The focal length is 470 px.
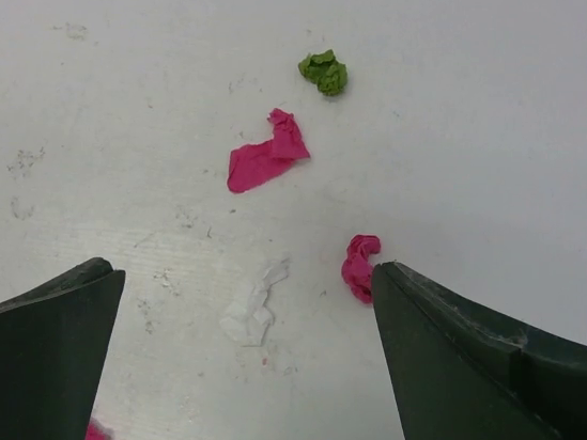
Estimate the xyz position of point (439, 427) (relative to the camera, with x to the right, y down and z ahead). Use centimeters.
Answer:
(3.0, 4.3, 10.0)

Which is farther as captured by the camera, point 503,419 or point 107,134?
point 107,134

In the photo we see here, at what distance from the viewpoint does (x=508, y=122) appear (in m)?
0.44

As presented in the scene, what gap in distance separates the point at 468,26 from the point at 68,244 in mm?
435

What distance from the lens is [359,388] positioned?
1.254 ft

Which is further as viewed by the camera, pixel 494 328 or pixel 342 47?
pixel 342 47

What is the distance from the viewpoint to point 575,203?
1.406 ft

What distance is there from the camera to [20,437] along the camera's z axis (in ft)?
0.27

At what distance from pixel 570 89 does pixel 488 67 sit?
0.08 metres

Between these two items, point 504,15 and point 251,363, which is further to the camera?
point 504,15

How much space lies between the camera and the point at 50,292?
102 millimetres

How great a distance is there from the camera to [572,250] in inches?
16.46

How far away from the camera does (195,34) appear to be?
0.45 metres

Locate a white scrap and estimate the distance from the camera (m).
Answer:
(252, 308), 0.382 m

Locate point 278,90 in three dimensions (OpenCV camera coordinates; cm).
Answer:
(-1.5, -12.4, 44.2)

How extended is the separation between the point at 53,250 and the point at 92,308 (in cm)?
32.0

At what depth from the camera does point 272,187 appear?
419 millimetres

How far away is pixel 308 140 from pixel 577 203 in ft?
0.80
